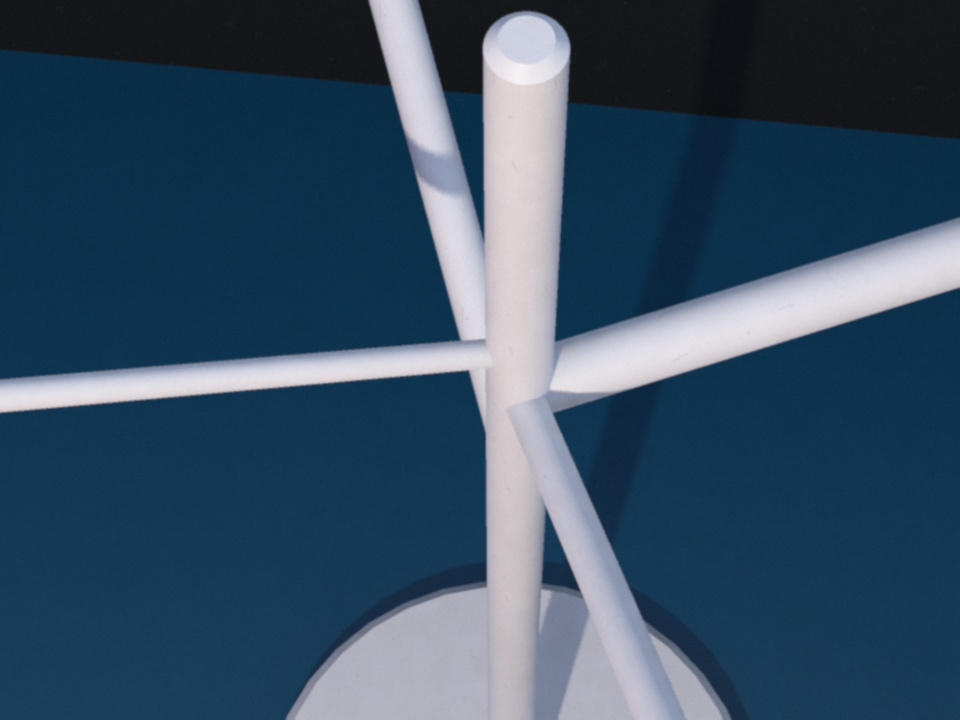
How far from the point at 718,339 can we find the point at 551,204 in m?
0.075

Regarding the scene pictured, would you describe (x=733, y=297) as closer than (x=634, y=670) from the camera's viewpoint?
No

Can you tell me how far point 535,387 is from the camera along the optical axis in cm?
41.1

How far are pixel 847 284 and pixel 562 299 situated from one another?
1.195ft

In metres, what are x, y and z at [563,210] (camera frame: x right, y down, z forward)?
(0.028, -0.051, 0.796)

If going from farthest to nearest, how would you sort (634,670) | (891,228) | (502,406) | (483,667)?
(891,228), (483,667), (502,406), (634,670)

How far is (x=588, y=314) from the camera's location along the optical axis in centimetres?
77.8

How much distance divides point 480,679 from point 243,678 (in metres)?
0.075

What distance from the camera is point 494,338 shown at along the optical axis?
0.396 metres

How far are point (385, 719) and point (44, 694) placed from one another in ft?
0.354

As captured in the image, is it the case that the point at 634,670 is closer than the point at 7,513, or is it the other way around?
the point at 634,670

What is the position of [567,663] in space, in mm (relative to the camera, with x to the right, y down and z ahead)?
(27, 92, 712)

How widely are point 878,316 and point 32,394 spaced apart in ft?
1.496

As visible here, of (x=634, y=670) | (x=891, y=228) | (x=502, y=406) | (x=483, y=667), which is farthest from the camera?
(x=891, y=228)

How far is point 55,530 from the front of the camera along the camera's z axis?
746 mm

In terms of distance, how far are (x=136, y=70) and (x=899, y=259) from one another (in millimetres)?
455

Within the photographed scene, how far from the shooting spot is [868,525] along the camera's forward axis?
745 mm

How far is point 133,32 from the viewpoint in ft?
2.641

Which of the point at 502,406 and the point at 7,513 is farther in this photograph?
the point at 7,513

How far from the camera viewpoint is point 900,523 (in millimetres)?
746

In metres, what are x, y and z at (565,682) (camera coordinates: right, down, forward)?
(0.026, 0.098, 0.709)

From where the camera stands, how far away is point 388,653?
2.340 ft

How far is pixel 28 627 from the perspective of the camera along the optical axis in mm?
732
